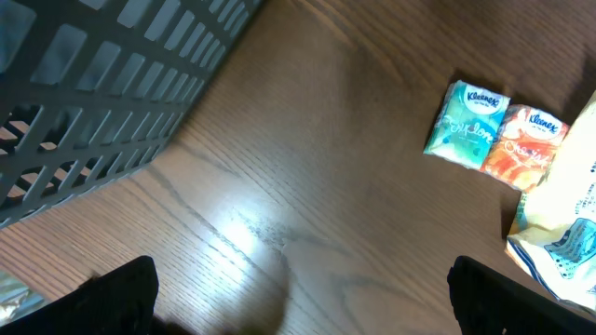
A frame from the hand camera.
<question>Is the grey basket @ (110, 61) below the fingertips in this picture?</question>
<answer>No</answer>
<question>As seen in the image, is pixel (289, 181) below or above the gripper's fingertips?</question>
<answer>Above</answer>
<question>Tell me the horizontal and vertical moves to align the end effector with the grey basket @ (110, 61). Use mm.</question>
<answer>Left by 95mm, up by 54mm</answer>
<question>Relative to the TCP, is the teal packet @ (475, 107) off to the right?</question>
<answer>Yes</answer>
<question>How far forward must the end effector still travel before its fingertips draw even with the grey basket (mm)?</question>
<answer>89mm</answer>
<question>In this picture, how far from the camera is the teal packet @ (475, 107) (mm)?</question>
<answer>281mm</answer>
